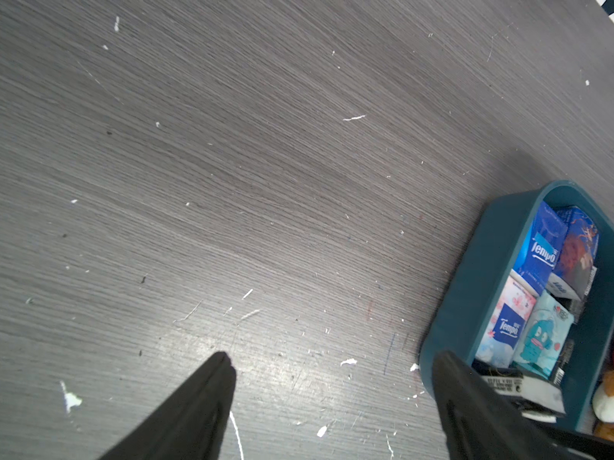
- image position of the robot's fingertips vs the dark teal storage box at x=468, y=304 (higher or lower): Lower
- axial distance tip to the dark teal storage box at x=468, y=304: 11.4 cm
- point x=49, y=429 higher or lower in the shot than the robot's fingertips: Lower
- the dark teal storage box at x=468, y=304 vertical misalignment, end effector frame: Down 7.9 cm
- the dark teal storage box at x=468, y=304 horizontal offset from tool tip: Right 12.8 cm
